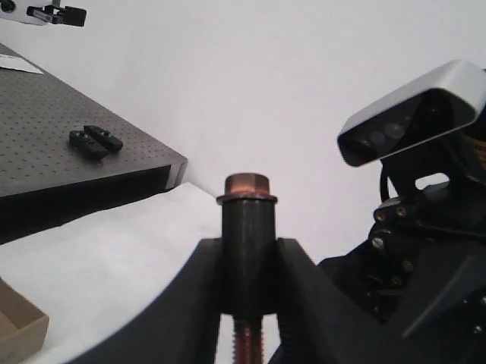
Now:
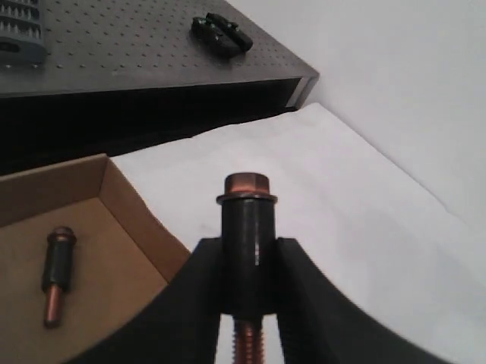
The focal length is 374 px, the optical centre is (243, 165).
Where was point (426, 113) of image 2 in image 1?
hidden
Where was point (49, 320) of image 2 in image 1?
out of view
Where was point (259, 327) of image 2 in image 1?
on the gripper
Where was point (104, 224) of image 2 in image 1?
out of view
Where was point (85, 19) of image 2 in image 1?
out of view
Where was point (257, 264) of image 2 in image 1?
moved
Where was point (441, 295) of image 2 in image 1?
hidden
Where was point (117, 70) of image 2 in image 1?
out of view
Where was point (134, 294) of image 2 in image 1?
out of view
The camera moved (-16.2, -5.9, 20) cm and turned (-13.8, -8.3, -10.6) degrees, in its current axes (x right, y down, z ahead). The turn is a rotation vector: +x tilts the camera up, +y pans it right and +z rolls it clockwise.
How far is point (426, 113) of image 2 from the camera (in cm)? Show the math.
Same point in image 1: hidden, so can't triangulate
Depth ≈ 64.1 cm
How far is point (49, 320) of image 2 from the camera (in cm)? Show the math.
Same point in image 1: out of view, so can't triangulate
Depth ≈ 22.5 cm
